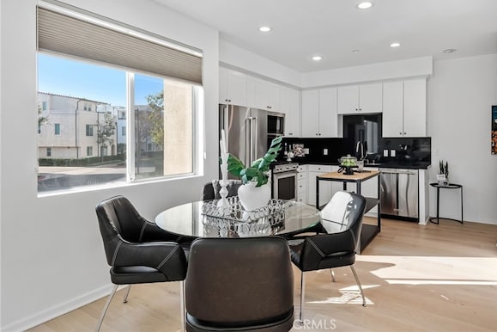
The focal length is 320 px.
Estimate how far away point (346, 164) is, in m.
4.336
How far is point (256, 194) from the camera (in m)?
2.250
